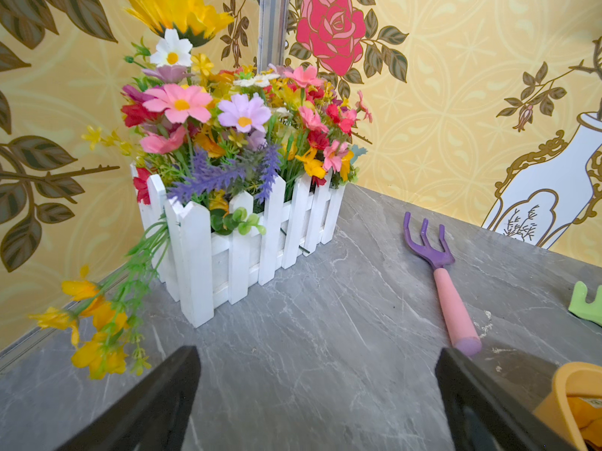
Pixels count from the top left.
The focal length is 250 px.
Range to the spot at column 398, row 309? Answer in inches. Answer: Approx. 11.1 in
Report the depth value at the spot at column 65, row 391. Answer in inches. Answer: Approx. 7.4 in
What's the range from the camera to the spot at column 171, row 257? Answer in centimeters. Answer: Approx. 21.7 cm
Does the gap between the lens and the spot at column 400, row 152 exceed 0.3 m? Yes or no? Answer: Yes
